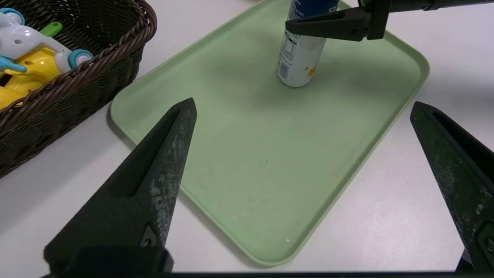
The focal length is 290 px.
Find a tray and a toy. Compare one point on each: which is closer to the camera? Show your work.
Tray: at (286, 139), depth ≈ 35.1 cm
Toy: at (32, 57), depth ≈ 28.1 cm
Comparison: 28.1 < 35.1
Closer to the camera: toy
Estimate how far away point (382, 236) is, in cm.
31.1
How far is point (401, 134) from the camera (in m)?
0.380
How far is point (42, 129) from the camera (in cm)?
27.5
